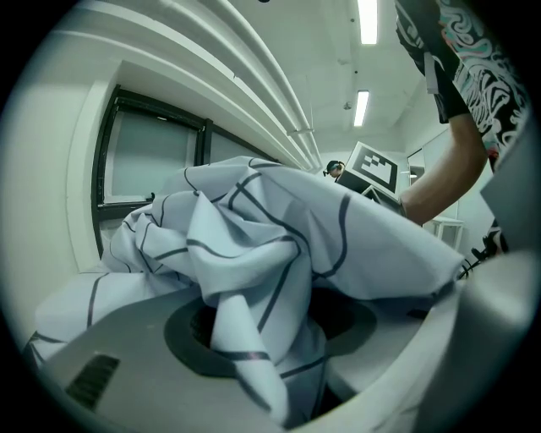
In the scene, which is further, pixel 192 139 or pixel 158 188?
pixel 192 139

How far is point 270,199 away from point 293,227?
0.023 m

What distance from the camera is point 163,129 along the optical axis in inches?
30.15

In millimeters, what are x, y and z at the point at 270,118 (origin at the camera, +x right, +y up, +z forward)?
(20, 1272, 1482)

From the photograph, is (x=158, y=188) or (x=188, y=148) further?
(x=188, y=148)

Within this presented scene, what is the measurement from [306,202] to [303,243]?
0.081 feet

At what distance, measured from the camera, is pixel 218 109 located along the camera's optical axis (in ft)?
3.024

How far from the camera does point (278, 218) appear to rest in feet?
0.261

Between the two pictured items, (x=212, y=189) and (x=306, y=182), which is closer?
(x=306, y=182)

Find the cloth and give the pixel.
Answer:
(253, 253)

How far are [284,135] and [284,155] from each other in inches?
15.28

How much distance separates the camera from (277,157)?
7.892 feet

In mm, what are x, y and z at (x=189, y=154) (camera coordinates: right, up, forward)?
(-751, 564, 1040)

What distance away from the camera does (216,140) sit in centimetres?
127.1

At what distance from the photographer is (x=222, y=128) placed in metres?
1.260

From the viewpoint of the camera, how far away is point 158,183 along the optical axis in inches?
32.67

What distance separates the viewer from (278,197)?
0.080m

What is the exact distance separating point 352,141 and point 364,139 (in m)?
0.390
